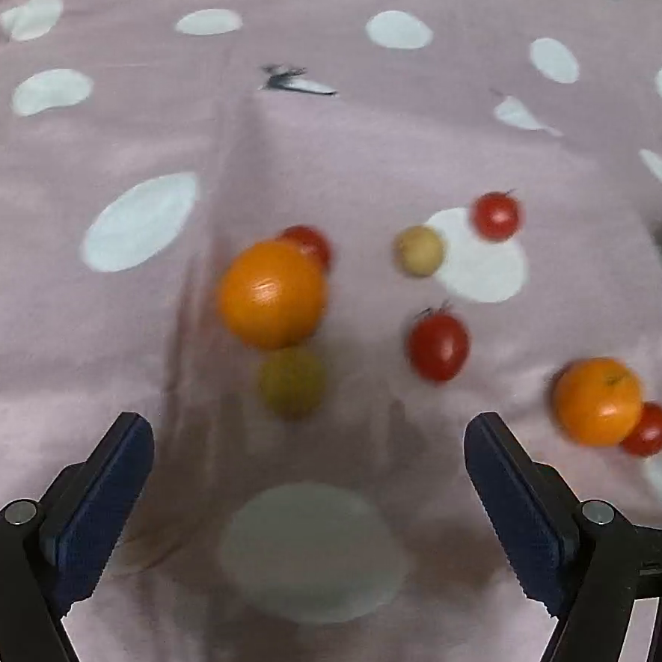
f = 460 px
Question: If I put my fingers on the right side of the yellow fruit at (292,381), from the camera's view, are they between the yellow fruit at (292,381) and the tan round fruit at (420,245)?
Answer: yes

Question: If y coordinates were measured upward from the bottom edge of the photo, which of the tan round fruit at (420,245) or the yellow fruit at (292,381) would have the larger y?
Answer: the tan round fruit

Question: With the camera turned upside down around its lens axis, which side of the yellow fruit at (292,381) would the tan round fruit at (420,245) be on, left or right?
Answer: left

